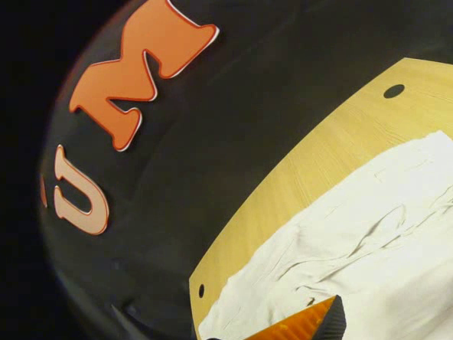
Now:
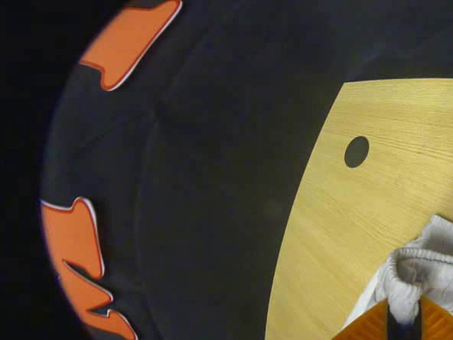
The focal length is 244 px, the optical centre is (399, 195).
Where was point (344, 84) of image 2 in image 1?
[405, 58]
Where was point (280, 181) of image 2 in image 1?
[330, 97]
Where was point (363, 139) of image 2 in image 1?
[401, 86]
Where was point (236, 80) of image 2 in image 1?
[345, 21]
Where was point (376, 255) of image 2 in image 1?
[382, 146]
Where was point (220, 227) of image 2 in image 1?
[271, 106]
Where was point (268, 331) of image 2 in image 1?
[240, 213]
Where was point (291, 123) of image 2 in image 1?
[360, 65]
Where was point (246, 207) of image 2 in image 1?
[297, 101]
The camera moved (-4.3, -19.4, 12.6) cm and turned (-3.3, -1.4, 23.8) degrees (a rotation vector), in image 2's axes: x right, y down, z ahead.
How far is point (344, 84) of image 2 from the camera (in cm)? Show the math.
Same point in image 1: (405, 58)
Lens distortion: too large to triangulate
Estimated depth ≈ 45.8 cm
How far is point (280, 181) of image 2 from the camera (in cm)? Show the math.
Same point in image 1: (330, 97)
Lens distortion: too large to triangulate
Estimated depth ≈ 43.6 cm
